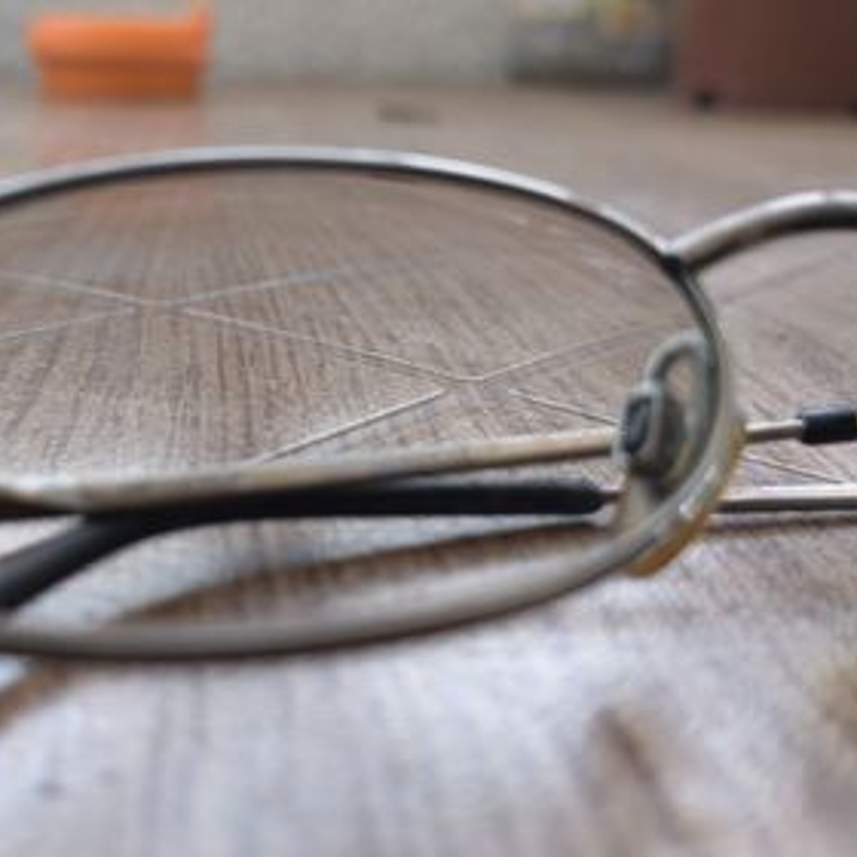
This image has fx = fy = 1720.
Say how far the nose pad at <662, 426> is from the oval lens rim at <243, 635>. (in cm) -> Around 2.9 centimetres
